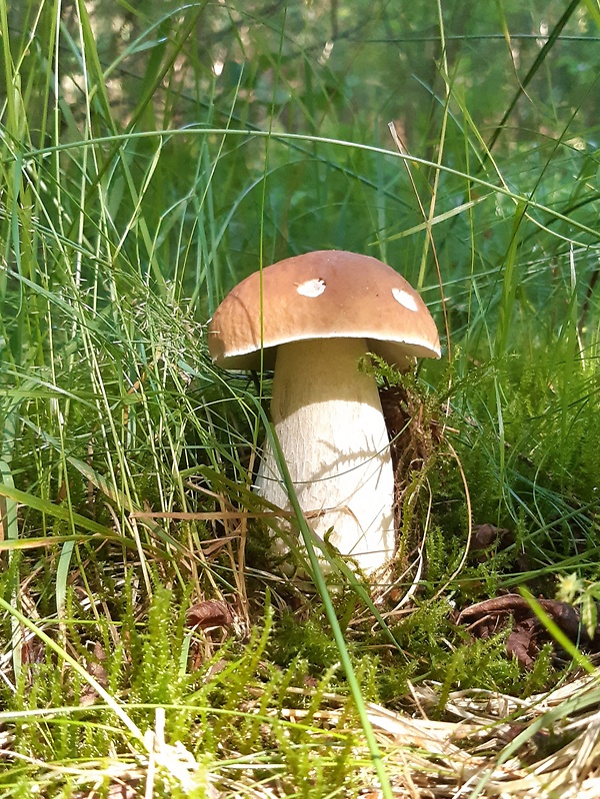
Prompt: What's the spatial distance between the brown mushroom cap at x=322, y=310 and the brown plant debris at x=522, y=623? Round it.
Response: 14 centimetres or so.

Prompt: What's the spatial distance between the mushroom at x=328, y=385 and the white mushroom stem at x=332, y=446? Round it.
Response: 3 centimetres or so.

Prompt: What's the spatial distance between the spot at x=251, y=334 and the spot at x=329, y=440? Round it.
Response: 6 centimetres or so.

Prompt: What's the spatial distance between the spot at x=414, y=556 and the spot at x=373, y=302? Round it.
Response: 11 centimetres or so.

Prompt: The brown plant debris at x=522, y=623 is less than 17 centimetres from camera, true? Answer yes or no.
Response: No.

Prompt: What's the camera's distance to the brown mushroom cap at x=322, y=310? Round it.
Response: About 29 centimetres from the camera.

